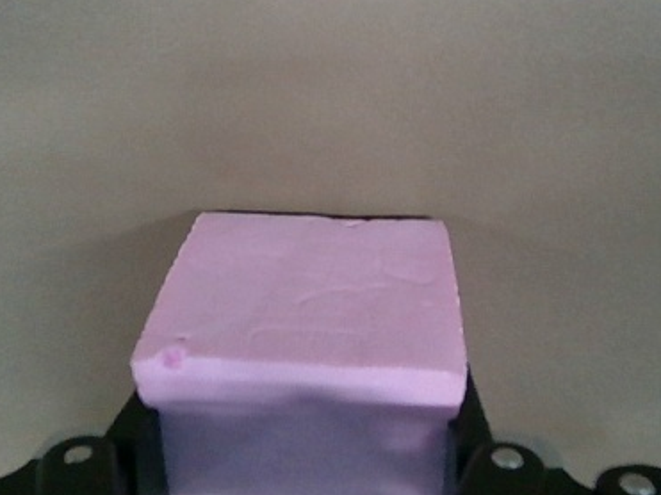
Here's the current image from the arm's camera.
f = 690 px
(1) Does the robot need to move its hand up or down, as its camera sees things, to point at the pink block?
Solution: I'd say up.
